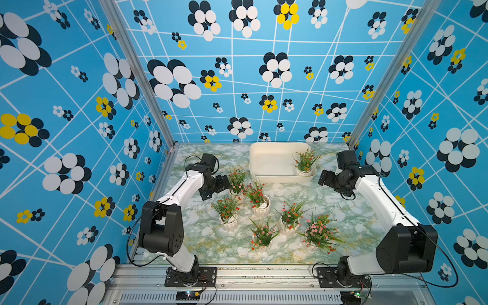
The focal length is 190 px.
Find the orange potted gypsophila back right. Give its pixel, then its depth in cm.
(305, 160), 99.7 cm
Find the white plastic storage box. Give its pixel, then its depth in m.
(271, 163), 1.118 m
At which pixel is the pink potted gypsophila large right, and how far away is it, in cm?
(320, 233), 71.6 cm
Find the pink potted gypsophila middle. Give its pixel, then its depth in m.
(289, 222), 0.785 m
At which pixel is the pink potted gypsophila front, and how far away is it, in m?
(263, 234), 0.736 m
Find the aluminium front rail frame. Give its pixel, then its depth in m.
(236, 284), 0.745 m
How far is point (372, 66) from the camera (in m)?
0.89
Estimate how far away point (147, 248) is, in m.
0.47
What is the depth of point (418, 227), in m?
0.43
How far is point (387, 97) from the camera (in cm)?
94.3
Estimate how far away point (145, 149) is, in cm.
97.5
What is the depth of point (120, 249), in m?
0.83
